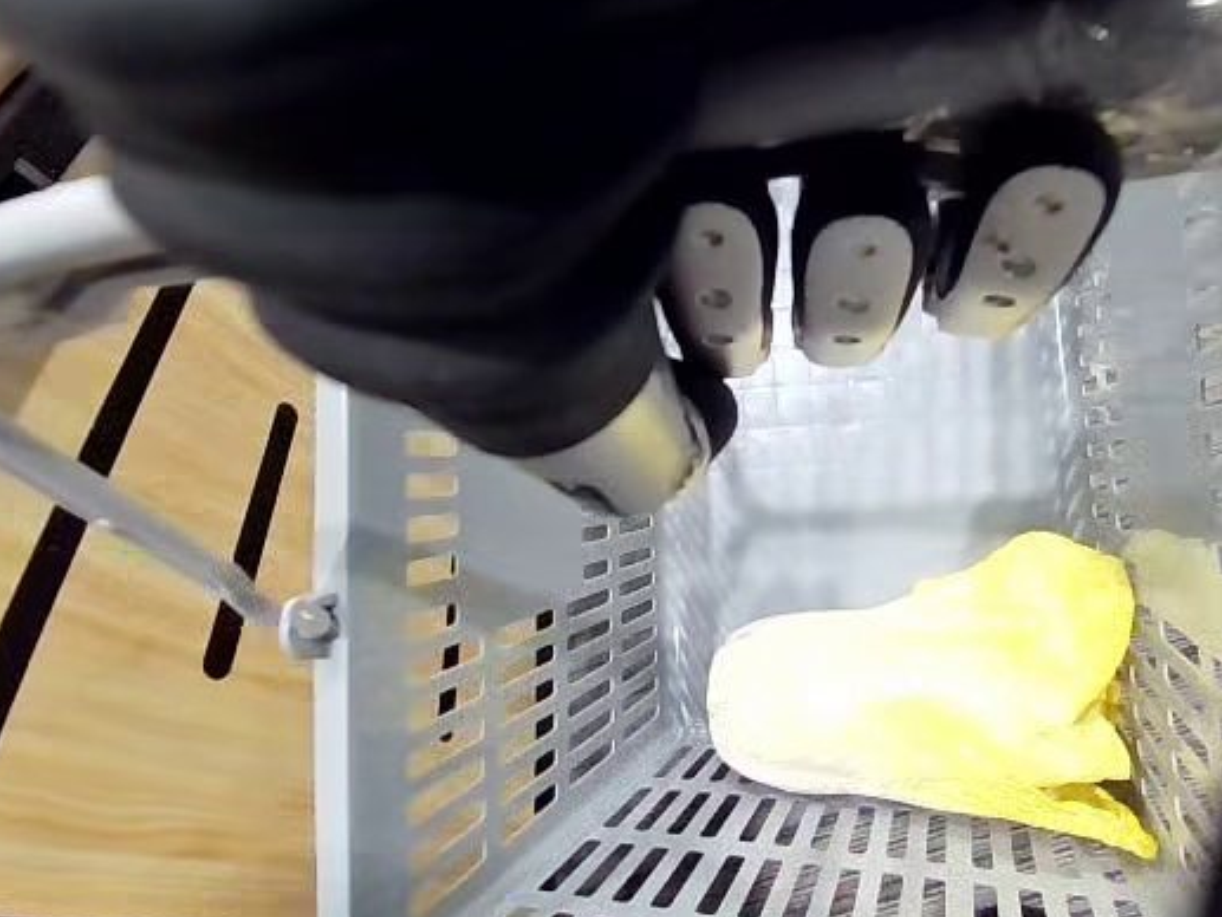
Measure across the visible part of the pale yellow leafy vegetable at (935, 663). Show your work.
True span ≈ 15.0 cm
Opposite edges: (743, 626), (1114, 699)
Span in the image = √((1114 - 743)² + (699 - 626)²) = 378 px
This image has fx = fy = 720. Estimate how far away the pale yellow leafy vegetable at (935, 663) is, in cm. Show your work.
Distance from the camera = focal length · true span / span in the image = 720 · 15.0 / 378 = 28.6 cm
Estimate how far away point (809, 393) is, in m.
0.358
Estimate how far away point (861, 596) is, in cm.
33.0
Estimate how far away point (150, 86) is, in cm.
4.4
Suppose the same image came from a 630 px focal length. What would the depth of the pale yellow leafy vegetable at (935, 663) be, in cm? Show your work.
Distance from the camera = focal length · true span / span in the image = 630 · 15.0 / 378 = 25.0 cm
